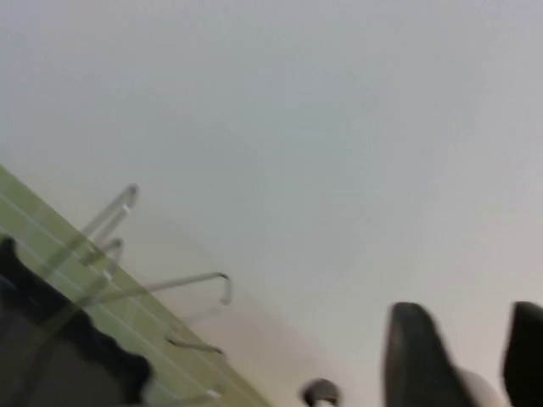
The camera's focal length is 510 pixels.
**Question:** camera to the point at [18, 95] distance pls
**Answer:** roughly 20.6 inches

**Question:** please estimate depth for the point at [176, 155]
**Answer:** roughly 21.8 inches

**Question:** What's the z-distance of the point at [226, 33] from the camera?
**Answer:** roughly 19.2 inches

**Question:** what is distance of the point at [389, 277] to the camera
**Answer:** roughly 24.4 inches

